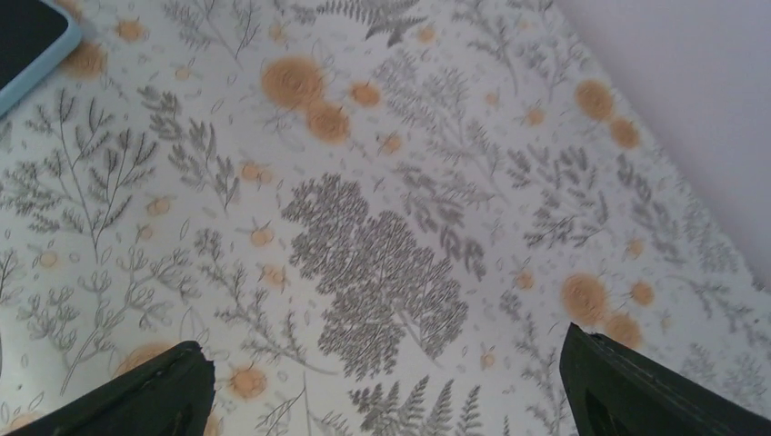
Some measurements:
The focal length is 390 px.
Along the gripper's pointing direction, the phone at x=41, y=35 lies ahead of the fingertips by 204 mm.
You point straight at the phone at x=41, y=35 after moving 234 mm to the left and 73 mm up.
Measured left/right from the fingertips, the flower-printed cloth at x=346, y=188 sits 37 mm to the left.
Only counting the approach direction, the flower-printed cloth at x=346, y=188 is forward of the fingertip plane by 195 mm.
